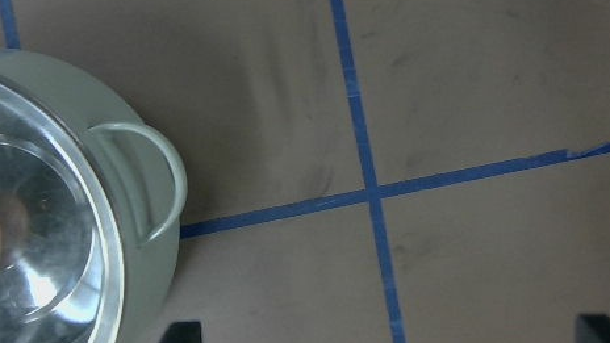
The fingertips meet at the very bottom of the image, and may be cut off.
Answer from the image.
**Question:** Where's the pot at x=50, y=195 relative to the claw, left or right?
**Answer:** left

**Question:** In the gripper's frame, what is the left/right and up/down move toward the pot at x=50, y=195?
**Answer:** left 0.208 m and down 0.025 m

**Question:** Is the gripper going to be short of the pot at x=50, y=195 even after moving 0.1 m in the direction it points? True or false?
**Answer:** true

